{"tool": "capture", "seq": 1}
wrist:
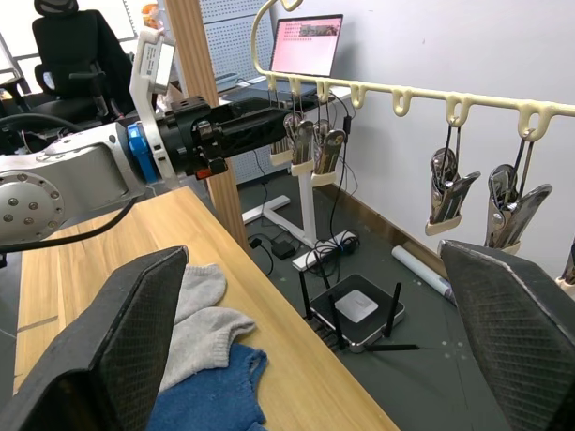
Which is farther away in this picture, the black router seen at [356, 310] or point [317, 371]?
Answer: The black router seen at [356, 310] is further.
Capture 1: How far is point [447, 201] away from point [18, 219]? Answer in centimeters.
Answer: Somewhere around 27.3 cm.
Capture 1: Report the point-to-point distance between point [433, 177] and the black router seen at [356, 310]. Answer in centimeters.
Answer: Around 102.4 cm.
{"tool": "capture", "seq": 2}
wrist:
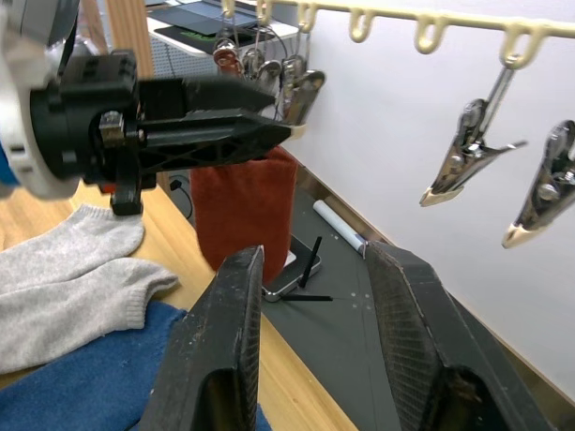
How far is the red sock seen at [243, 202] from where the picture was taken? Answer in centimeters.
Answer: Estimated at 25.1 cm.
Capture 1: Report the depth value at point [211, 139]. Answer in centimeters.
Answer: It's about 27.4 cm away.
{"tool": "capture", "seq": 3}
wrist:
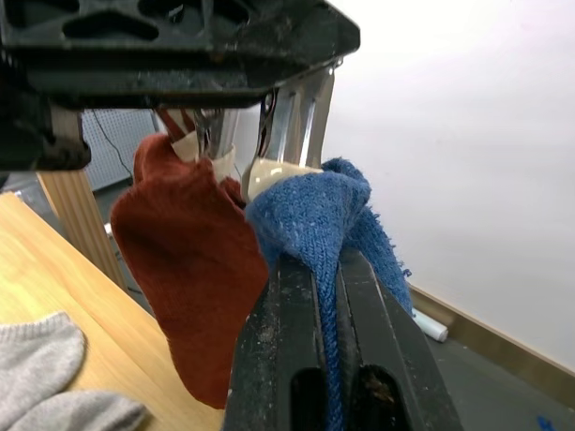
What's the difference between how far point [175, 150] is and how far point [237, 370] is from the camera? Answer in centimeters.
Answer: By about 8.6 cm.
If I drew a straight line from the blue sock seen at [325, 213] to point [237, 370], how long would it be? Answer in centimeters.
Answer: Best guess: 3.9 cm.
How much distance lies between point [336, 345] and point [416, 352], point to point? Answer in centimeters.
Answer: They're about 1.4 cm apart.
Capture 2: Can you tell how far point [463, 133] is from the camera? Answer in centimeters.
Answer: Approximately 15.1 cm.
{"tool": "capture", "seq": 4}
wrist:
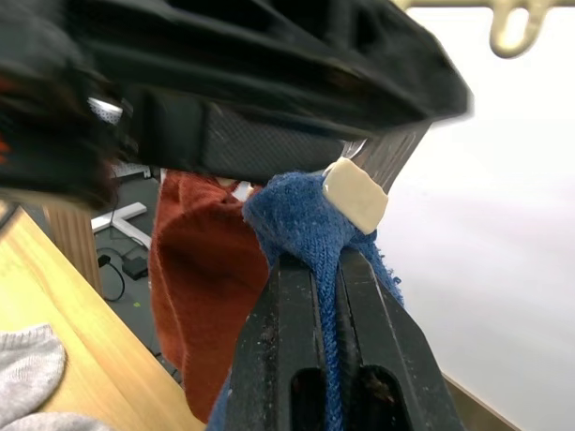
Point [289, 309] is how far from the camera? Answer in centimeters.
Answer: Roughly 6.6 cm from the viewpoint.
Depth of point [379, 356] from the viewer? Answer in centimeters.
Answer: About 6.0 cm from the camera.
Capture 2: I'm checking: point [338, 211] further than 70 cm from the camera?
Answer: Yep
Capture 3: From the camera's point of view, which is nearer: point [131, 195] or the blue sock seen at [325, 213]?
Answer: The blue sock seen at [325, 213] is closest.
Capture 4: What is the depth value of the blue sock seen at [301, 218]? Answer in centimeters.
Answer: About 8.6 cm from the camera.
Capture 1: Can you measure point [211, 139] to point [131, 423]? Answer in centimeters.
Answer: Somewhere around 23.0 cm.
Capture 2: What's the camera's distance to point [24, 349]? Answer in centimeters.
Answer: The depth is 28.1 cm.
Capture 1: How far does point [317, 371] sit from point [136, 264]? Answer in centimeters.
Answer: Close to 30.9 cm.
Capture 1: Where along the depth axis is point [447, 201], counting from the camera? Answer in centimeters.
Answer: 20.6 cm or so.
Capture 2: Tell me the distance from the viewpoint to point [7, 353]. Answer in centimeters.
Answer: Roughly 27.6 cm.
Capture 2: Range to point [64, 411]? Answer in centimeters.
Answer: Around 26.0 cm.
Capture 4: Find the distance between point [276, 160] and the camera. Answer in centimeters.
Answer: 9.7 cm, roughly.
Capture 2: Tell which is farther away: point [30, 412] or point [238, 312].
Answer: Point [30, 412], by depth.
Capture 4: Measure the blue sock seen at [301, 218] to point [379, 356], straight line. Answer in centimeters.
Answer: About 3.6 cm, straight-line.
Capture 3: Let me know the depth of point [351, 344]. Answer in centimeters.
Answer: Roughly 6.3 cm from the viewpoint.
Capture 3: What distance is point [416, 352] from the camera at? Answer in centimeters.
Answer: Somewhere near 6.3 cm.
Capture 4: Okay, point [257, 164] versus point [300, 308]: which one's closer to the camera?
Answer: Point [300, 308] is closer.
